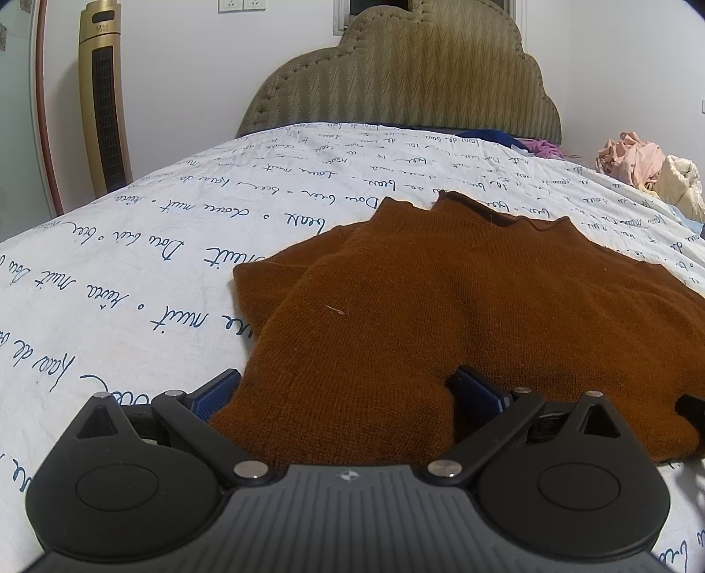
Which is nearer in depth, point column 333, row 337 or the brown knit sweater at column 462, row 308? -> point column 333, row 337
From the camera, how far is the bed sheet at column 131, row 282 in millimetres? -> roughly 186 millimetres
How far would I have to move to get from the bed sheet at column 131, row 282 to the brown knit sweater at column 462, row 308 in a straight line in millimetres? -> roughly 207 millimetres
Could you check if point column 331, row 391 is closer to the camera than 60 millimetres? (yes/no) -> no
the depth at point column 157, row 389 in millimetres? -> roughly 126 millimetres
Point column 324, row 79 vs point column 366, row 441: how much deeper into the scene is the first in millimetres? -> roughly 920 millimetres
